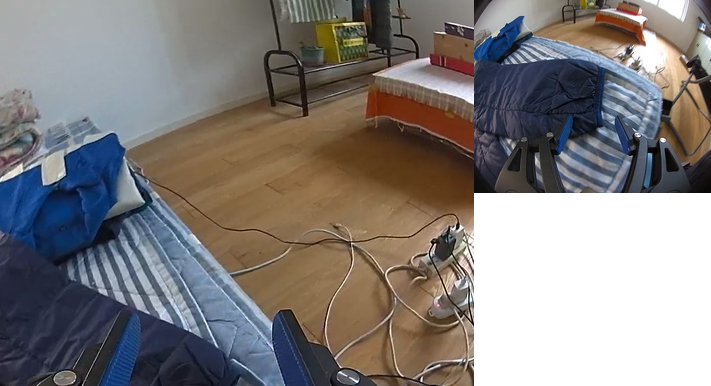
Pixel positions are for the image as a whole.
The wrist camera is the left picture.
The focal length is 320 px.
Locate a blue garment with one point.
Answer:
(59, 207)

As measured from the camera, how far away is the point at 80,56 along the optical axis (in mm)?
1498

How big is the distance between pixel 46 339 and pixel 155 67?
1.731 metres

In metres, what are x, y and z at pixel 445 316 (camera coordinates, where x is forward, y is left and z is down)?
(0.592, -0.503, 0.263)

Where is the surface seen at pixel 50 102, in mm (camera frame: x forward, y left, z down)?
(1494, 1006, -540)

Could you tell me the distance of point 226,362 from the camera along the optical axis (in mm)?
277

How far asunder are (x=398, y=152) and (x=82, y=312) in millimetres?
1346

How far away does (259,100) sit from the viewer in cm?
218.8

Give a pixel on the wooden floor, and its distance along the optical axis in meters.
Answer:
(315, 181), 1.184 meters

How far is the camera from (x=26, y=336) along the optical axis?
329mm

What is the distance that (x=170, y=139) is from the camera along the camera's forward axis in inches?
71.47

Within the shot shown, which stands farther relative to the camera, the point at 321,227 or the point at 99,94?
the point at 99,94

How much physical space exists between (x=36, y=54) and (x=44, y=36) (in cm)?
10.7

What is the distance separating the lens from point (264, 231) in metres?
0.991

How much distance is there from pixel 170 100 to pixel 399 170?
1361 millimetres

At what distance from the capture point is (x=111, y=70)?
1623 mm

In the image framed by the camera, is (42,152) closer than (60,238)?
No

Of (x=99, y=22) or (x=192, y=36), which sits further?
(x=192, y=36)

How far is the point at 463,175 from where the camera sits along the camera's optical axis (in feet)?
3.524
